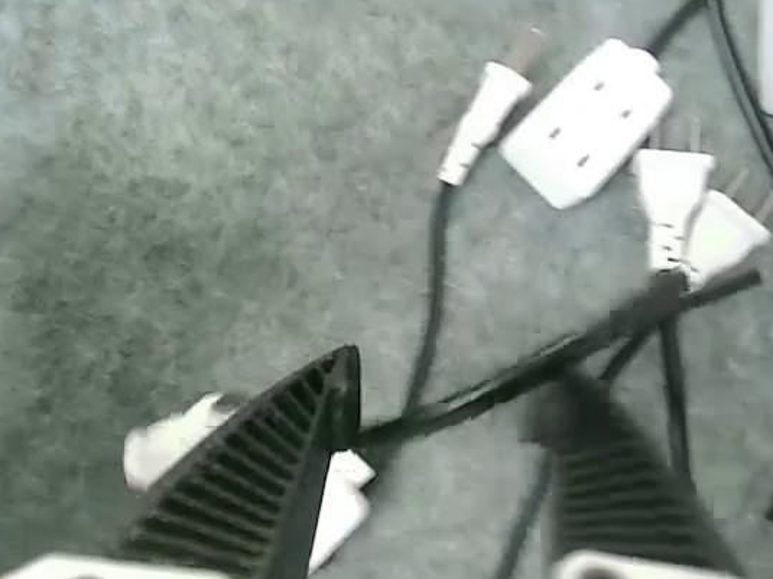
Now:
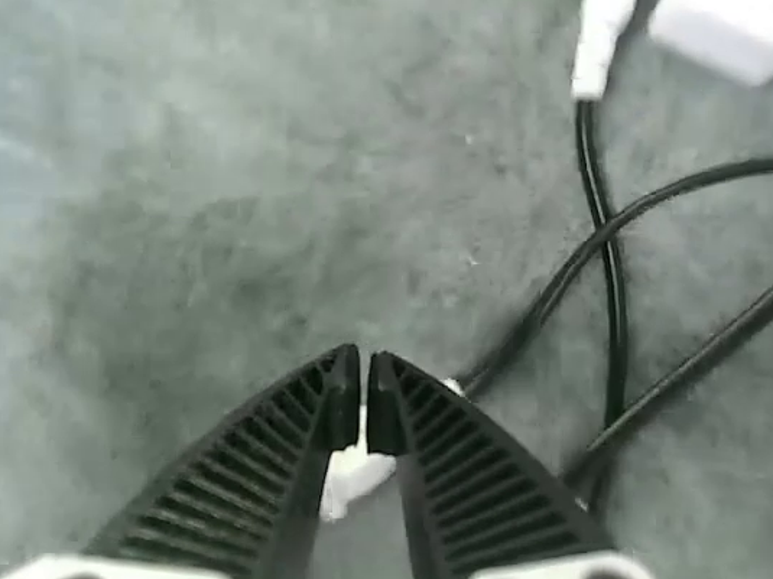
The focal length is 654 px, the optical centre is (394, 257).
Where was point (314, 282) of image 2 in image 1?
[215, 260]
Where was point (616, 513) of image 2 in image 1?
[390, 480]
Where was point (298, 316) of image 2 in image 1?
[196, 283]
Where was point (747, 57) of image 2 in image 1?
[552, 188]
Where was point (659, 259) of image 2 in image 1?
[466, 307]
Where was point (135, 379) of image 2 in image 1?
[44, 297]
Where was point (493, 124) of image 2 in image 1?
[381, 182]
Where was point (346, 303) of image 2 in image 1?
[236, 282]
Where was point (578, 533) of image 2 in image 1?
on the gripper
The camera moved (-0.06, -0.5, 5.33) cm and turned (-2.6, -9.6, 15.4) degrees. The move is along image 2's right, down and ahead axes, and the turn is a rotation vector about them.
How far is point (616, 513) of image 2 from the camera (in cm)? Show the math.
In image 1: (390, 480)
Lens distortion: small
Without the rotation = (390, 480) rotated by (2.6, 9.6, -15.4) degrees = (555, 430)
Shift in y = 430 − 513 = -83 px
Pixels from centre = 430 − 257 = 173 px
Depth = (focal length × move down − pixels from centre × move ahead) / shift = (654 × (-0.5) − 173 × 5.33) / (-83) = (-327 − 922.09) / (-83) = -1249.09 / (-83) = 15.0 cm
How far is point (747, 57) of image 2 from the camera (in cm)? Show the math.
In image 1: (552, 188)
Lens distortion: small
Without the rotation = (552, 188) rotated by (2.6, 9.6, -15.4) degrees = (644, 96)
Shift in x = 644 − 747 = -103 px
Pixels from centre = 644 − 394 = 250 px
Depth = (focal length × move right − pixels from centre × move ahead) / shift = (654 × (-0.06) − 250 × 5.33) / (-103) = (-39.24 − 1332.5) / (-103) = -1371.74 / (-103) = 13.3 cm
